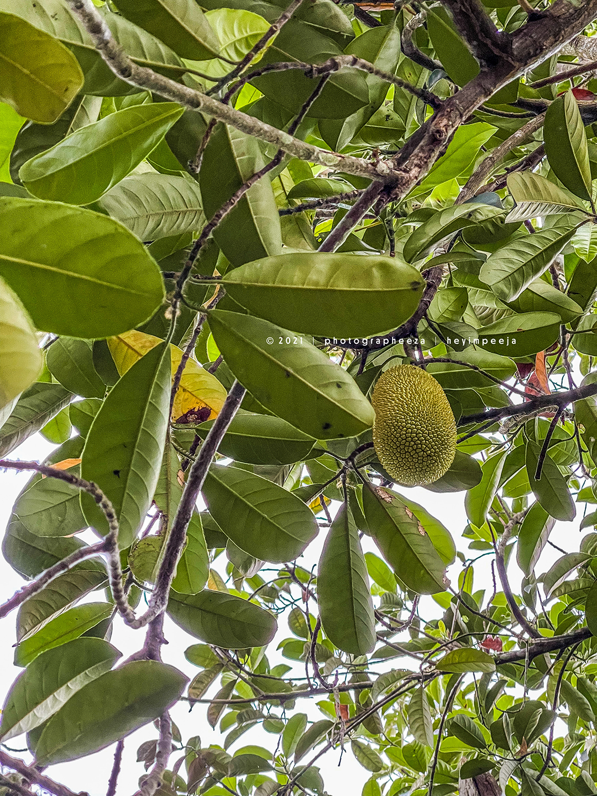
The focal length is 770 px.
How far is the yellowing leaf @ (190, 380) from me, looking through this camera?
28.2 in
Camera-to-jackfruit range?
29.6 in
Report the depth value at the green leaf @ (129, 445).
22.3 in
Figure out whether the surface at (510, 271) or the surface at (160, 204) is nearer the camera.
the surface at (160, 204)
